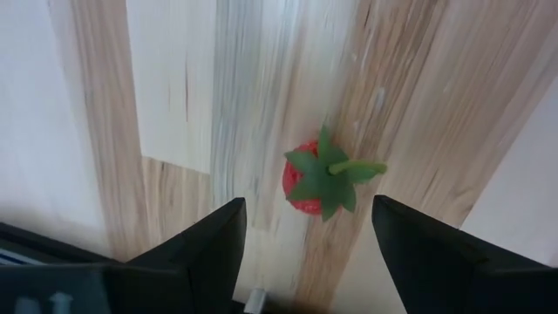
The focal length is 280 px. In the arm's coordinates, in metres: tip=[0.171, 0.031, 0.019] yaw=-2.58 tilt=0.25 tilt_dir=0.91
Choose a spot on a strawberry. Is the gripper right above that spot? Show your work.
Strawberry: pixel (323, 175)
Spot straight below the gripper: (309, 203)
Offset right in the picture ≈ 0.004 m
Offset up in the picture ≈ 0.010 m
Picture right, in the arm's axes = (cos(yaw), sin(yaw)) = (cos(-2.58), sin(-2.58)) = (-0.846, -0.533)
Picture up, in the arm's axes = (-sin(yaw), cos(yaw)) = (0.533, -0.846)
Move = offset right × picture right + offset up × picture up = 0.004 × (-0.846, -0.533) + 0.010 × (0.533, -0.846) = (0.002, -0.011) m
Target = tip + move = (0.171, 0.031) + (0.002, -0.011) = (0.173, 0.020) m
Distance to move = √(0.002² + (-0.011)²) = 0.011 m
Lined up (within 0.02 m)? 0.011 < 0.02, so yes
